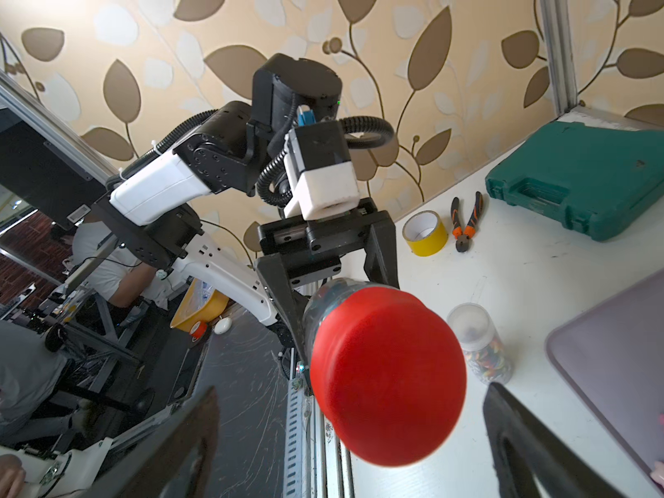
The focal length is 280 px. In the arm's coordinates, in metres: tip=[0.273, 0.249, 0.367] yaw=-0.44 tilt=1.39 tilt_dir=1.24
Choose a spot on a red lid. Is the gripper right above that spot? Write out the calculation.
Red lid: pixel (387, 383)
Going straight down, the gripper lands at: (363, 415)
Error right in the image ≈ 0.010 m
Error up in the image ≈ 0.008 m
Image right, in the arm's axes = (cos(yaw), sin(yaw)) = (cos(-0.44), sin(-0.44)) = (0.905, -0.426)
Image up, in the arm's axes = (-sin(yaw), cos(yaw)) = (0.426, 0.905)
Move = error right × image right + error up × image up = 0.010 × (0.905, -0.426) + 0.008 × (0.426, 0.905) = (0.012, 0.003) m
Goal = tip + move = (0.273, 0.249) + (0.012, 0.003) = (0.285, 0.252) m
Length of the move = √(0.012² + 0.003²) = 0.012 m
Lined up (within 0.02 m)? 0.012 < 0.02, so yes
